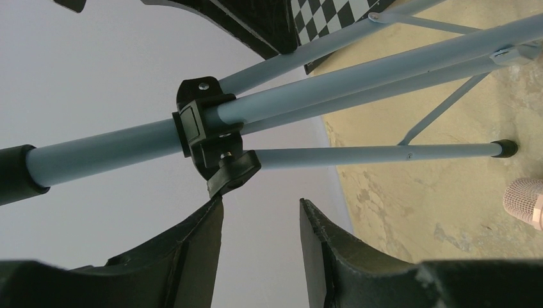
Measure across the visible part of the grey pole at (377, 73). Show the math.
Physical size ≈ 1.3 cm
Opposite edges: (374, 61), (380, 85)
Apparent size = √((380 - 374)² + (85 - 61)²) = 25 px
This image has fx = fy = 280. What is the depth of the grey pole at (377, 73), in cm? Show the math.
Distance = focal length × physical size / apparent size = 280 × 1.3 / 25 = 14.6 cm
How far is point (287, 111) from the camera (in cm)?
13.9
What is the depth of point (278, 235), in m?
0.631
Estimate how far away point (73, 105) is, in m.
0.513
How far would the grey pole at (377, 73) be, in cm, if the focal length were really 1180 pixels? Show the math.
Distance = focal length × physical size / apparent size = 1180 × 1.3 / 25 = 61.4 cm
